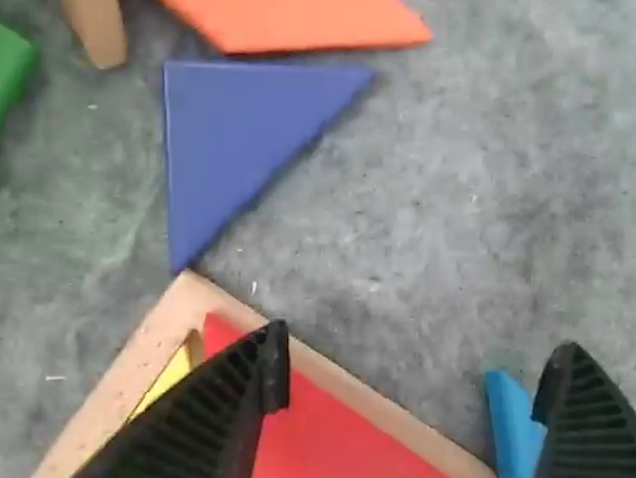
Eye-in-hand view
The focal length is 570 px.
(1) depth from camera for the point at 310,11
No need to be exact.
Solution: 14 centimeters
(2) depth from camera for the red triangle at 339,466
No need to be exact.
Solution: 15 centimeters
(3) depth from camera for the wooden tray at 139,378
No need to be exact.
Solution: 14 centimeters
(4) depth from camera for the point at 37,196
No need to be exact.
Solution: 14 centimeters
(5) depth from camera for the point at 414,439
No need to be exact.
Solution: 16 centimeters
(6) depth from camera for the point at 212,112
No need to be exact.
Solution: 13 centimeters
